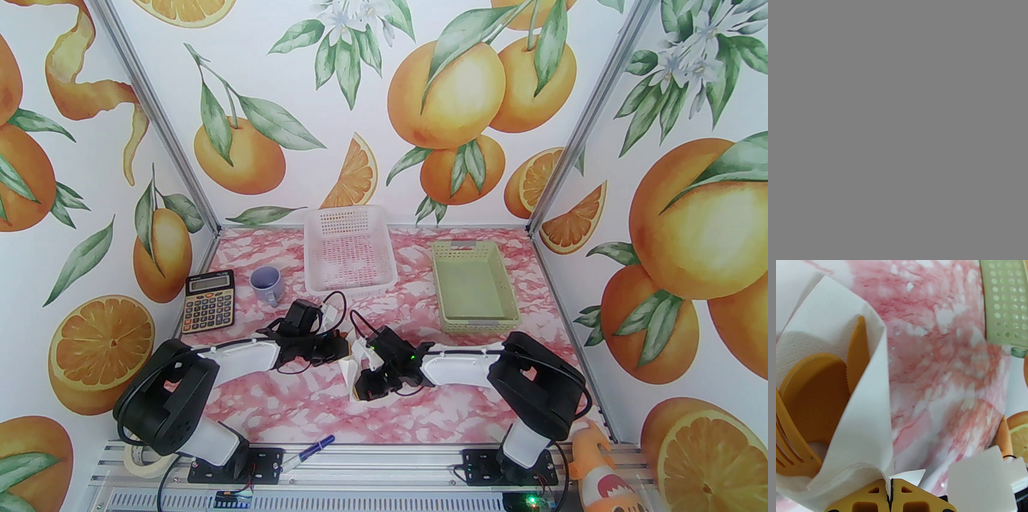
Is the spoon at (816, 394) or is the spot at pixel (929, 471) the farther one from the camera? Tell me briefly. The spot at pixel (929, 471) is deeper.
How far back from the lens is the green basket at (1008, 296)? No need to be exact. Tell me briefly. Estimated at 23 cm.
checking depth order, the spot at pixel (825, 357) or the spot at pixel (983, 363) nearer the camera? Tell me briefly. That's the spot at pixel (825, 357).
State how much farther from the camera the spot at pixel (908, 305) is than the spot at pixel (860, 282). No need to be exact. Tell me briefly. The spot at pixel (908, 305) is farther by 3 cm.
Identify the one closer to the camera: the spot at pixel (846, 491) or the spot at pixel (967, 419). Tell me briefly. The spot at pixel (846, 491), by the look of it.
